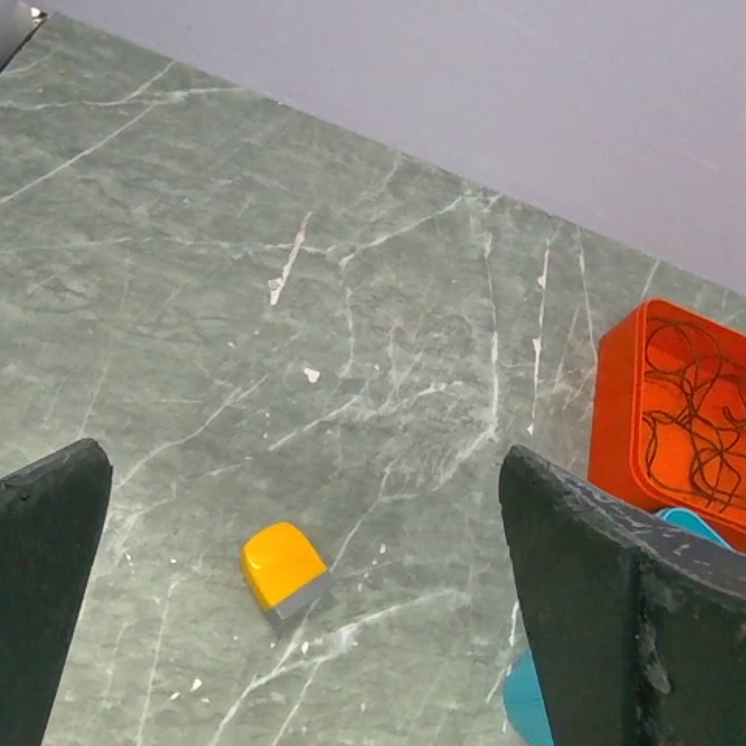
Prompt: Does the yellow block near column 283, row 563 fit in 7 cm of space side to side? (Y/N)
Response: Y

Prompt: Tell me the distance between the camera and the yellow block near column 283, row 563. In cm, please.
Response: Depth: 40.6 cm.

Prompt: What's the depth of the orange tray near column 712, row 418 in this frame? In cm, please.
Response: Looks like 58.7 cm.

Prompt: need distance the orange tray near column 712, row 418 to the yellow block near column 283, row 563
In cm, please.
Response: About 41.4 cm.

